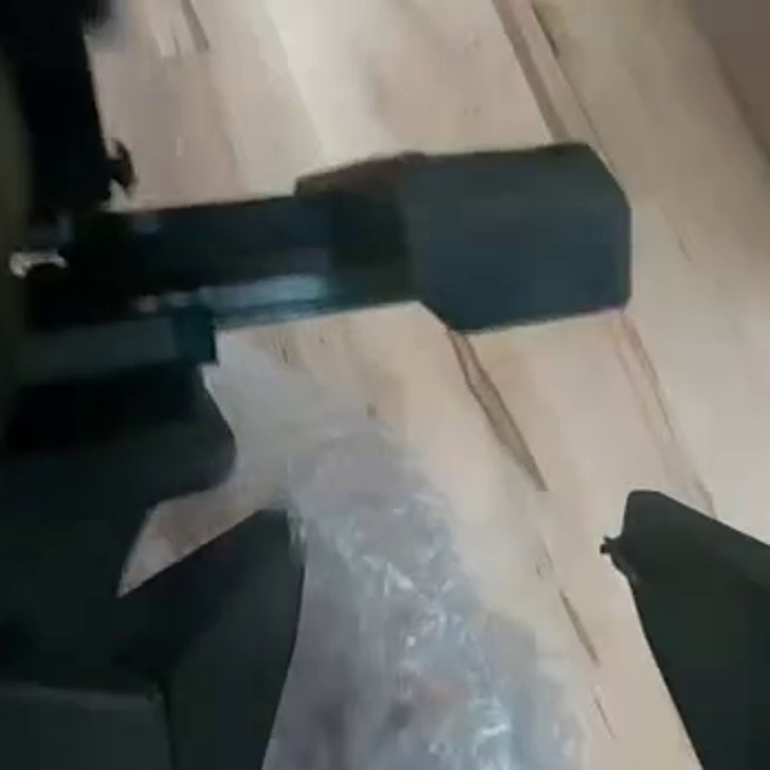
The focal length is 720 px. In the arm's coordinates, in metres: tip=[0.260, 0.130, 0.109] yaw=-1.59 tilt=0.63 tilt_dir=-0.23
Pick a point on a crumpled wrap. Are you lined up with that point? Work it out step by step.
Crumpled wrap: at (403, 605)
Spot straight below the gripper: (366, 553)
Offset right in the image ≈ 0.011 m
Offset up in the image ≈ -0.016 m
Image right, in the arm's axes = (cos(yaw), sin(yaw)) = (cos(-1.59), sin(-1.59)) = (-0.019, -1.000)
Image up, in the arm's axes = (-sin(yaw), cos(yaw)) = (1.000, -0.019)
Move = offset right × image right + offset up × image up = 0.011 × (-0.019, -1.000) + (-0.016) × (1.000, -0.019) = (-0.016, -0.011) m
Target = tip + move = (0.260, 0.130) + (-0.016, -0.011) = (0.244, 0.119) m
Length of the move = √((-0.016)² + (-0.011)²) = 0.019 m
Lined up (within 0.02 m)? 0.019 < 0.02, so yes
